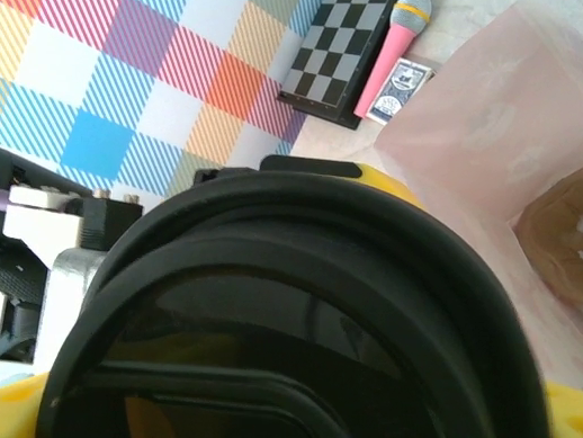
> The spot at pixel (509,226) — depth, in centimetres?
44.0 centimetres.
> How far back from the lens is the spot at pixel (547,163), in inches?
15.6 inches.
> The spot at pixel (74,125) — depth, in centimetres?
63.0 centimetres.
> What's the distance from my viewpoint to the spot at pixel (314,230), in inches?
2.9 inches.
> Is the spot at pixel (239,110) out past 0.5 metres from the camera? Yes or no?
Yes.
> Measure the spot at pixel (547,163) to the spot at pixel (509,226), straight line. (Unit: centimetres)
7.1 centimetres.
